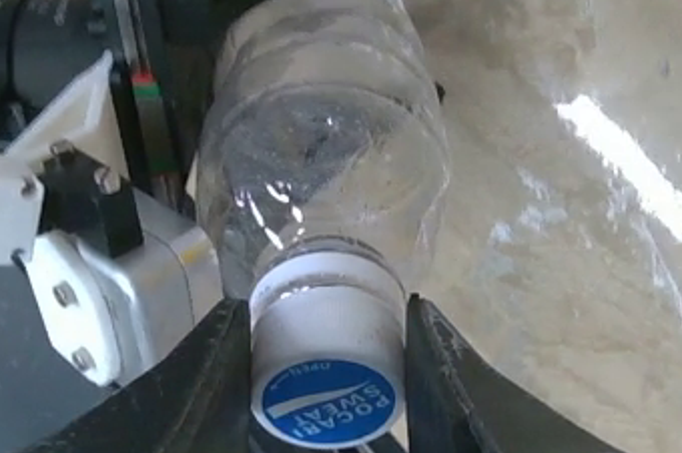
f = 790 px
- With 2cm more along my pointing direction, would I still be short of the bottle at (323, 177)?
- Yes
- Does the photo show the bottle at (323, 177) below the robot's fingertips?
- No
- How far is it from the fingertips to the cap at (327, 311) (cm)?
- About 1.5cm
